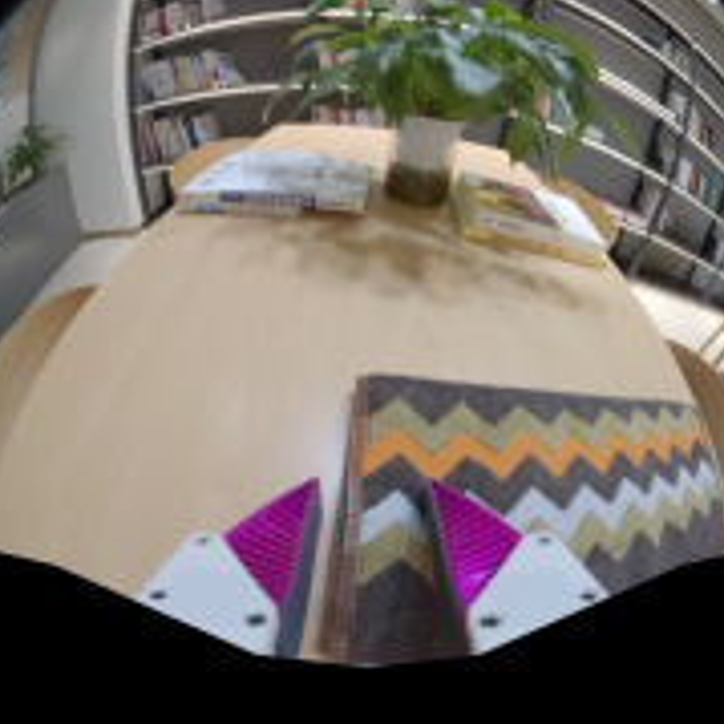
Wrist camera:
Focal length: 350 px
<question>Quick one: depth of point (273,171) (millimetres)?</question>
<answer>448 mm.</answer>
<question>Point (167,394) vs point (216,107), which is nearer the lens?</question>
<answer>Point (167,394).</answer>
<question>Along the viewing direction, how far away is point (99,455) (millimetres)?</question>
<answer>191 mm.</answer>
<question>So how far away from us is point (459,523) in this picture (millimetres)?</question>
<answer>119 mm.</answer>
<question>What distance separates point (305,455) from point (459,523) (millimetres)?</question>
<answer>119 mm.</answer>
